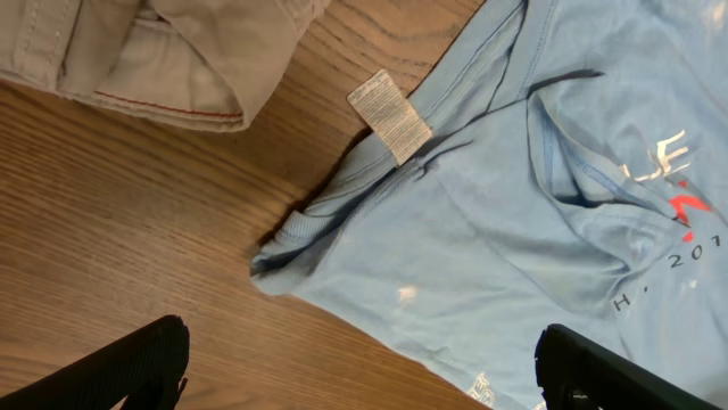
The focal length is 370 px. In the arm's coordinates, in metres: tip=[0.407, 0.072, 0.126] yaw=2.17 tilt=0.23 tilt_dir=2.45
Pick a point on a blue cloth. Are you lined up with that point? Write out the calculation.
Blue cloth: pixel (544, 222)
Spot straight below the gripper: (314, 178)
Error right in the picture ~ 0.155 m
Error up in the picture ~ -0.038 m
Picture right, in the arm's axes = (cos(yaw), sin(yaw)) = (cos(2.17), sin(2.17)) = (-0.564, 0.826)
Picture up, in the arm's axes = (-sin(yaw), cos(yaw)) = (-0.826, -0.564)
Move = error right * picture right + error up * picture up = 0.155 * (-0.564, 0.826) + (-0.038) * (-0.826, -0.564) = (-0.056, 0.149) m
Goal = tip + move = (0.407, 0.072) + (-0.056, 0.149) = (0.351, 0.221) m
Length of the move = sqrt((-0.056)**2 + 0.149**2) = 0.159 m
Lined up (within 0.02 m)? 0.159 >= 0.02, so no
